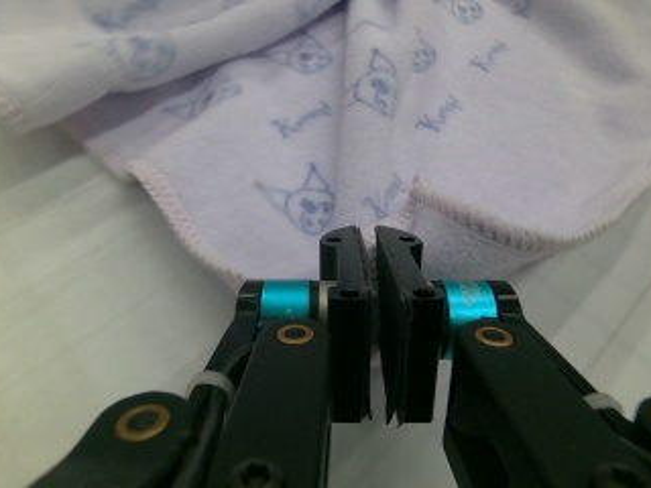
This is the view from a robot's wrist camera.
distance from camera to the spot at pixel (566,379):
6.1 cm
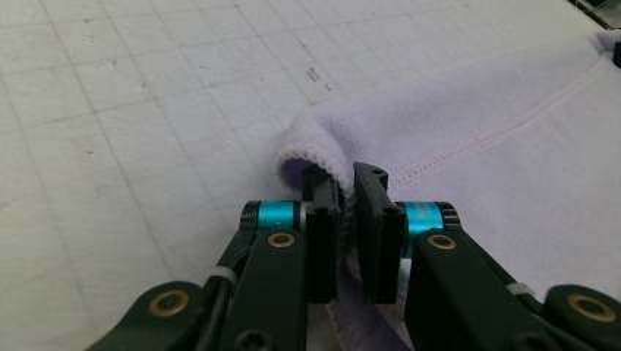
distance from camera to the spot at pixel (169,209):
9.8 cm
